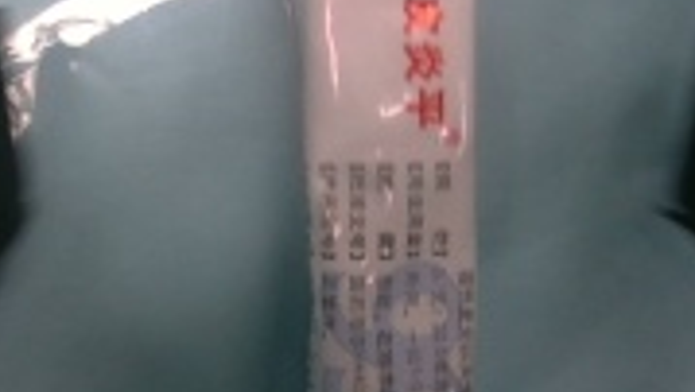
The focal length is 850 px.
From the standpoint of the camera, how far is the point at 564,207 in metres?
0.109

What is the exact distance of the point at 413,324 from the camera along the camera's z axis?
0.089 meters

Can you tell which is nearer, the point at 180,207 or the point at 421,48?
the point at 421,48

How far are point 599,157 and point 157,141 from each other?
0.056 m

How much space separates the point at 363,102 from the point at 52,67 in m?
0.043

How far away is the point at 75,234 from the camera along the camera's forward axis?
0.345ft

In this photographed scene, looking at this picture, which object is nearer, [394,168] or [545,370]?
[394,168]

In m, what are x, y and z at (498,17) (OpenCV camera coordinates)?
(0.019, -0.023, 0.107)

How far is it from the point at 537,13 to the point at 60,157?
63 mm

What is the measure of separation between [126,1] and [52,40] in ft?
0.035

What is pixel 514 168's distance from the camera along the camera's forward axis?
10.9cm

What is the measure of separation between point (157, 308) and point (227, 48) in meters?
0.034

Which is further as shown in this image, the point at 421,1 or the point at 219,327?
the point at 219,327

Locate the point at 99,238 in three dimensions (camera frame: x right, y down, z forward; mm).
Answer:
(-31, 5, 105)

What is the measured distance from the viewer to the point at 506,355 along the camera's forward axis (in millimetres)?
110

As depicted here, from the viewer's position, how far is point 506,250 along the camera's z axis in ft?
0.358

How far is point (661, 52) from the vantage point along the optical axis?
0.109m

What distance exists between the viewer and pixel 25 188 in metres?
0.101

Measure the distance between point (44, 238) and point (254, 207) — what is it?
2.7cm

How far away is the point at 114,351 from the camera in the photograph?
106 mm

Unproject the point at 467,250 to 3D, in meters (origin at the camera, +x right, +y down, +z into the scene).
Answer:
(0.013, 0.006, 0.090)
